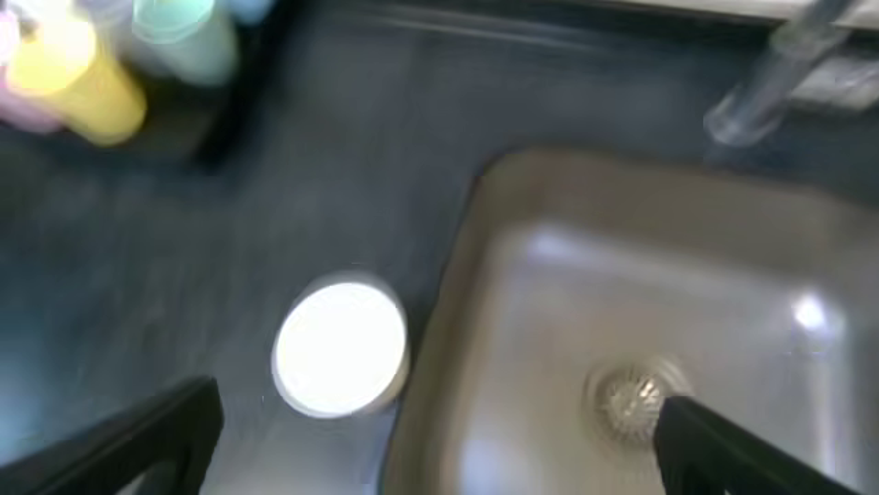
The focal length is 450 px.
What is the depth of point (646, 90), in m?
0.412
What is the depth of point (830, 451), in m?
0.291
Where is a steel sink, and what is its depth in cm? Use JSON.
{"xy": [714, 275], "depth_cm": 34.5}
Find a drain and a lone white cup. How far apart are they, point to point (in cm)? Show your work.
Drain: pixel (628, 399), depth ≈ 31.5 cm
Lone white cup: pixel (341, 347), depth ≈ 26.6 cm
Difference in the image plane ≈ 19.7 cm
Depth difference = 31.5 - 26.6 = 4.9 cm
Distance = sqrt(difference in the image plane^2 + depth difference^2) = sqrt(19.7^2 + 4.9^2) = 20.3 cm
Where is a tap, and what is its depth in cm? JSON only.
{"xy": [776, 77], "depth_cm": 34.4}
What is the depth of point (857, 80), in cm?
35.0
